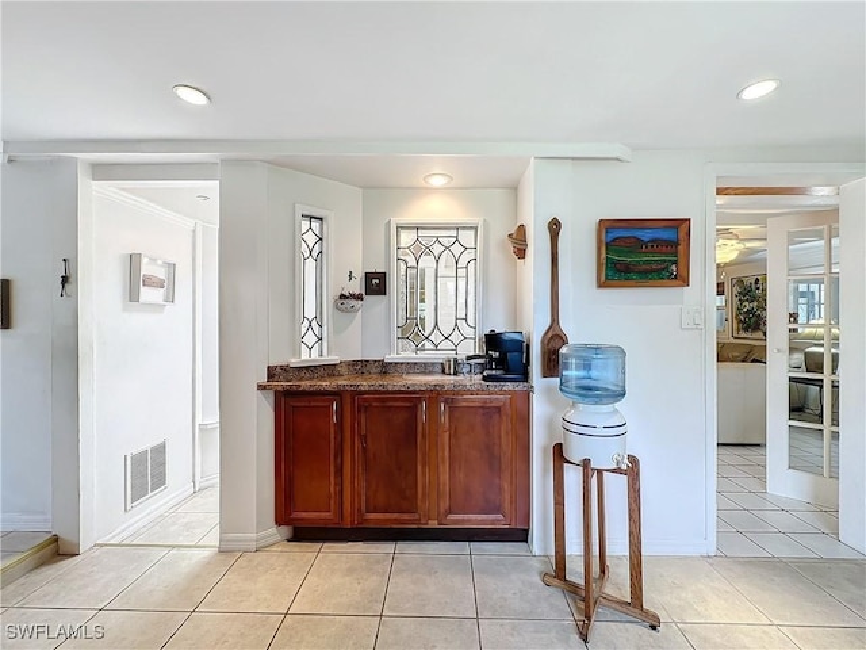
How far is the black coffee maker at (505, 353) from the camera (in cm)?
249.2
